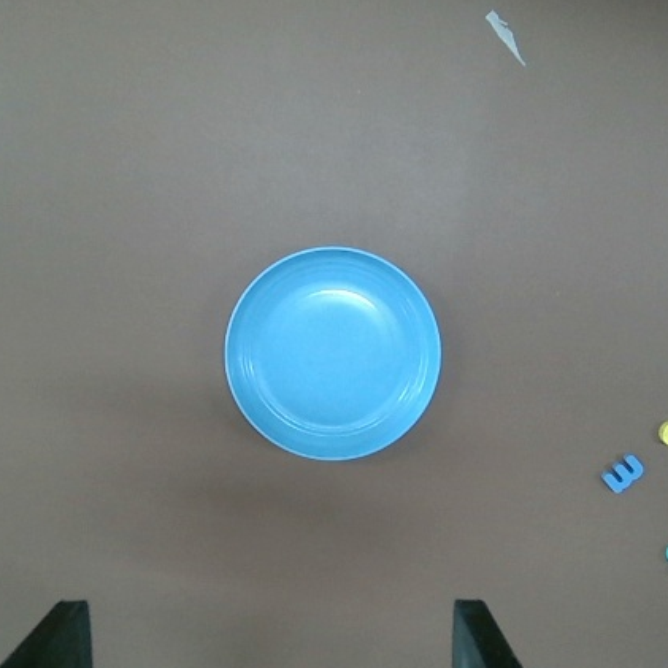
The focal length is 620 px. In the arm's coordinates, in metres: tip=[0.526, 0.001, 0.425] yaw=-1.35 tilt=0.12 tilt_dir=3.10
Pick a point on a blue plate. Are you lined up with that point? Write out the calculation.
Blue plate: at (334, 343)
Going straight down, the gripper lands at: (315, 355)
Offset right in the image: about 0.018 m
Offset up in the image: about 0.011 m
Image right, in the arm's axes = (cos(yaw), sin(yaw)) = (cos(-1.35), sin(-1.35)) = (0.219, -0.976)
Image up, in the arm's axes = (-sin(yaw), cos(yaw)) = (0.976, 0.219)
Move = offset right * image right + offset up * image up = 0.018 * (0.219, -0.976) + 0.011 * (0.976, 0.219) = (0.015, -0.015) m
Goal = tip + move = (0.526, 0.001) + (0.015, -0.015) = (0.541, -0.014) m
Distance to move = sqrt(0.015^2 + (-0.015)^2) = 0.021 m
Lined up (within 0.02 m)? 0.021 >= 0.02, so no
